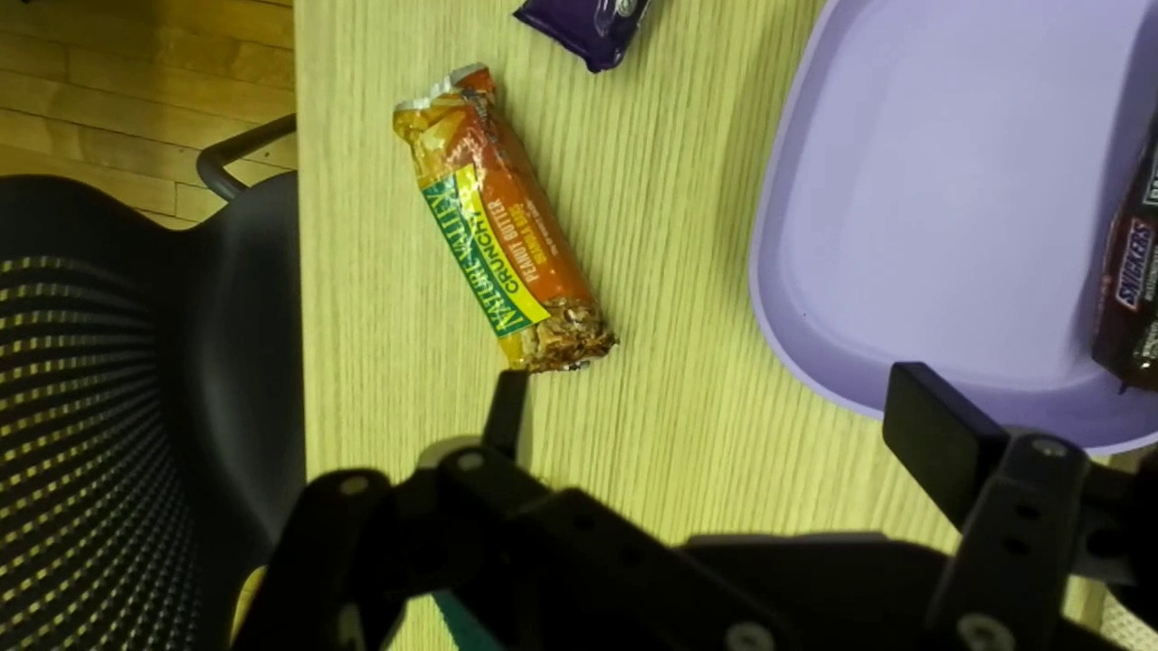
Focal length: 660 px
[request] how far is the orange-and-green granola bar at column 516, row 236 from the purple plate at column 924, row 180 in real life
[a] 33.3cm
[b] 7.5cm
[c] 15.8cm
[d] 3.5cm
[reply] [c] 15.8cm
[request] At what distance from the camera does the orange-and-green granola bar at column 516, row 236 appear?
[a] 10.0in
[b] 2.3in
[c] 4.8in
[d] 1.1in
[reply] [a] 10.0in
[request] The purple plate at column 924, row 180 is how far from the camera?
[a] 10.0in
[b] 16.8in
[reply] [a] 10.0in
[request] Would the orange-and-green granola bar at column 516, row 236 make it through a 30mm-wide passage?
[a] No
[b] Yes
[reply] [a] No
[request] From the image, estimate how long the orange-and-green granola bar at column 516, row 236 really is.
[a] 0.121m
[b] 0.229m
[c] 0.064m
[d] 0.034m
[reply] [a] 0.121m
